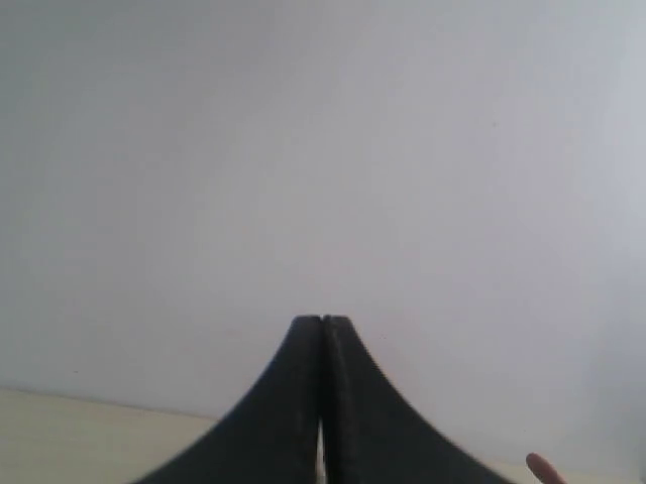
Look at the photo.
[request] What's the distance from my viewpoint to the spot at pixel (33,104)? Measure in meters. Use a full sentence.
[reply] The range from the camera to the spot at pixel (33,104) is 0.572 meters.
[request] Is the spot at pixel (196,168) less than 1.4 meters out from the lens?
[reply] yes
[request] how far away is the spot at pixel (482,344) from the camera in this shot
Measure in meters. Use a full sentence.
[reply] From the lens, the spot at pixel (482,344) is about 0.810 meters away.
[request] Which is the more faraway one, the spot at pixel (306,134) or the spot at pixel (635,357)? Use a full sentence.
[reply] Of the spot at pixel (306,134) and the spot at pixel (635,357), the one with the larger depth is the spot at pixel (635,357).
